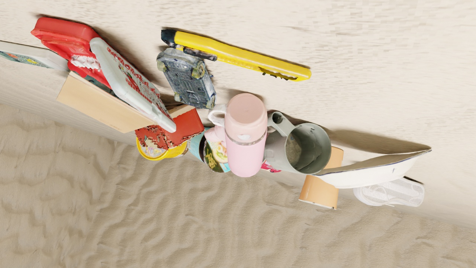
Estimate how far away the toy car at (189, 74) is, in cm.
42.7
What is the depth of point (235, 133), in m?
0.518
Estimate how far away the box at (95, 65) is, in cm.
46.4
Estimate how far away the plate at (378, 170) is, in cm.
56.1
